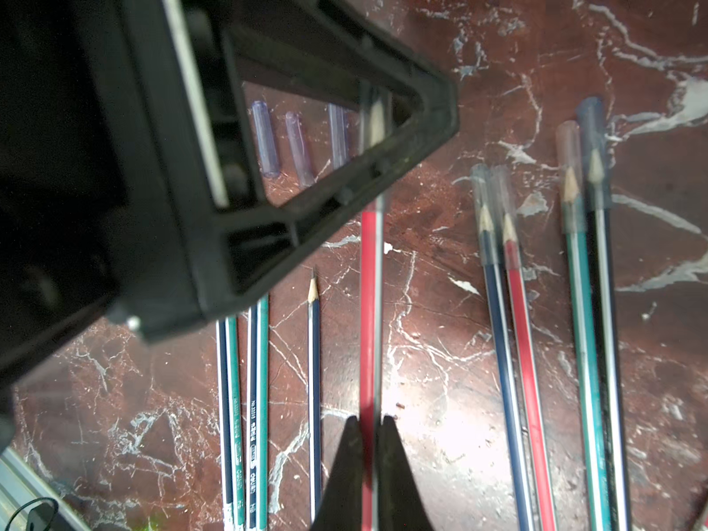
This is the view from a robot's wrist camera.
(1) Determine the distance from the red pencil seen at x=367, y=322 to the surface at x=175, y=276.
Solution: approx. 5.7 cm
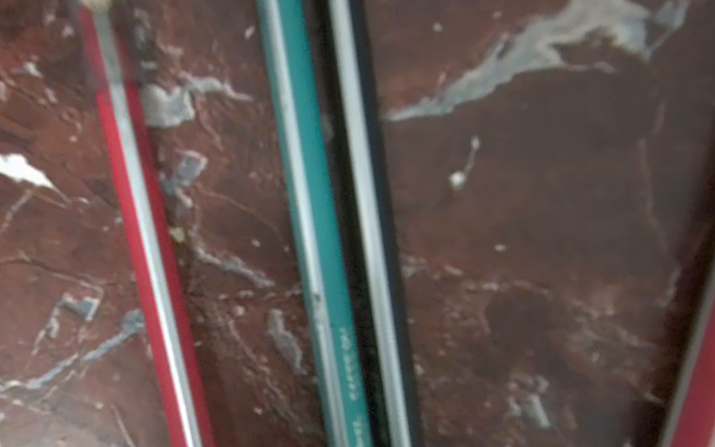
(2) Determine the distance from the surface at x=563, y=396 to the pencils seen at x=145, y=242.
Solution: approx. 7.5 cm
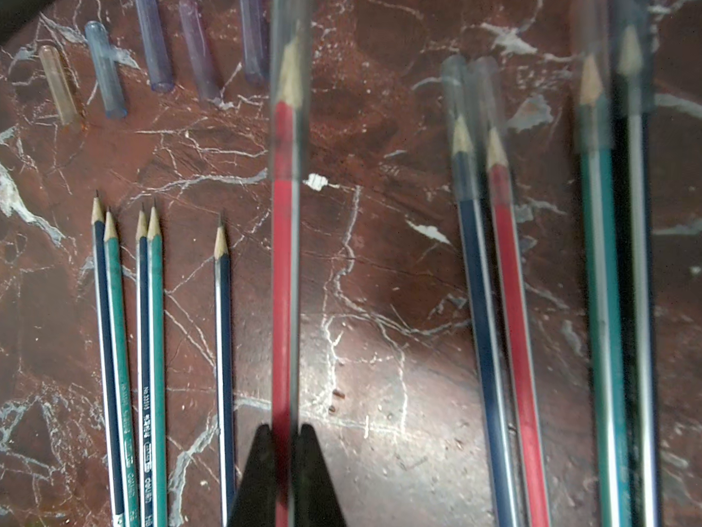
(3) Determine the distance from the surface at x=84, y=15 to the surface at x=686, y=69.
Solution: approx. 25.7 cm
